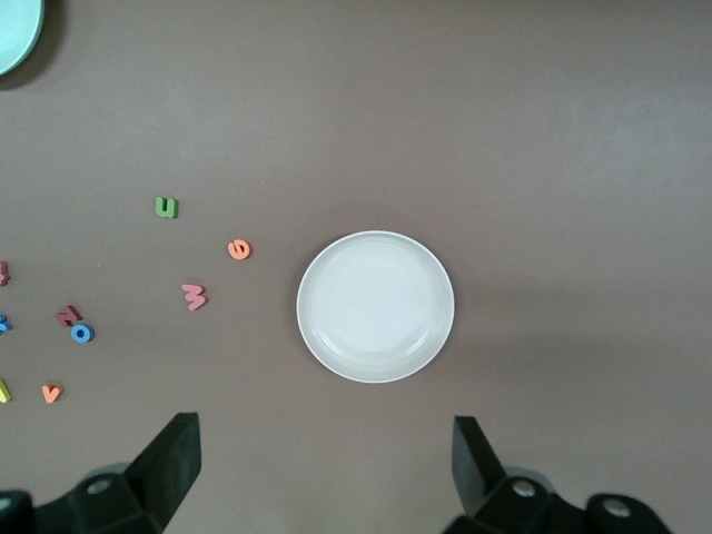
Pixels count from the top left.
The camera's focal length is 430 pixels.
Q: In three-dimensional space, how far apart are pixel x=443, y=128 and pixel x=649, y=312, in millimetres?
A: 365
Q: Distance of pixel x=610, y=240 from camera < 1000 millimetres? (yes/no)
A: Yes.
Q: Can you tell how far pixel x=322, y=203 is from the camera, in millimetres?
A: 542
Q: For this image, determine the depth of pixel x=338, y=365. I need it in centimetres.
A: 56.7
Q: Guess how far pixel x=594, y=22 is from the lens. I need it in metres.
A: 0.502
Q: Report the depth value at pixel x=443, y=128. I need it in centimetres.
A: 52.5
